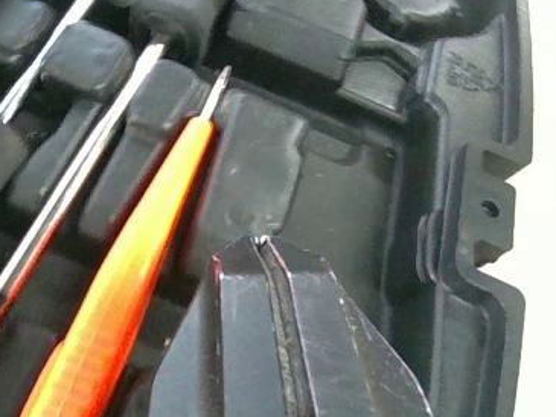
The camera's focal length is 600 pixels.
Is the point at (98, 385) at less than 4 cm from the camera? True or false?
False
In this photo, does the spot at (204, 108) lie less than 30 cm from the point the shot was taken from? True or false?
True
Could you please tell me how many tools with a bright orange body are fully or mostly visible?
There is one.
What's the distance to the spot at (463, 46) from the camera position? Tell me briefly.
Approximately 18.0 cm.
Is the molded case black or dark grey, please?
Yes, it is.
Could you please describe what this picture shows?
A dark gripper reaches over a black molded plastic tool case that holds an orange pointed tool and some metal-shafted tools.
